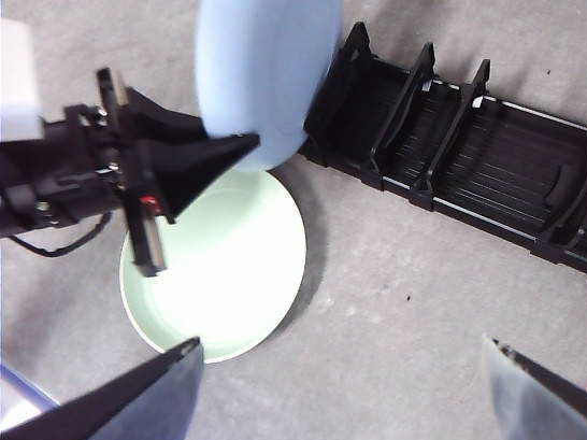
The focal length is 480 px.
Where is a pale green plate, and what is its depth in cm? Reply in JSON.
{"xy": [226, 291], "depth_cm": 47.9}
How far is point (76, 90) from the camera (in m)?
0.582
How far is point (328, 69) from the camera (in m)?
0.418
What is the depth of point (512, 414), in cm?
11.7
